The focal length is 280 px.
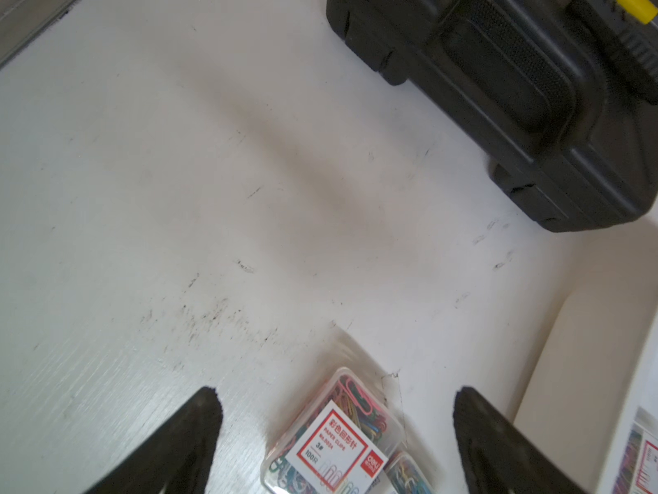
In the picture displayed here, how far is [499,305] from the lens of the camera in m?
0.201

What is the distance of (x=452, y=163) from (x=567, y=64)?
3.07 inches

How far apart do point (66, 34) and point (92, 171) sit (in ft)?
0.257

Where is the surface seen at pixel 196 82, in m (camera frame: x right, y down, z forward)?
(-0.084, -0.098, 0.177)

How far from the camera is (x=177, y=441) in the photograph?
7.3cm

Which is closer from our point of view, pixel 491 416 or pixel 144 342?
pixel 491 416

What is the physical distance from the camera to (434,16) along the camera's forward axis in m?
0.143

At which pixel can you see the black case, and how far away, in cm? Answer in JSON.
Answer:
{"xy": [542, 106], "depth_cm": 17.2}

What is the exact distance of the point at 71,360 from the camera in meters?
0.153

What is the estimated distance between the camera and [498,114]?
164mm

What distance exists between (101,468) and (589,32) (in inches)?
13.89

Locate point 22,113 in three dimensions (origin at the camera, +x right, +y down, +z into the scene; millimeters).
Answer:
(-171, -70, 160)

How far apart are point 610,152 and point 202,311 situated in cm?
25.0

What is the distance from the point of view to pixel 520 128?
16.6cm

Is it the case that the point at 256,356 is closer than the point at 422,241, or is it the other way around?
the point at 256,356

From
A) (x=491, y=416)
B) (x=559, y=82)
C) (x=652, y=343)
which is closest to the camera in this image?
(x=491, y=416)

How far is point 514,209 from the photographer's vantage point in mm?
211

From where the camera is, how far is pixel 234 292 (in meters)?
0.170
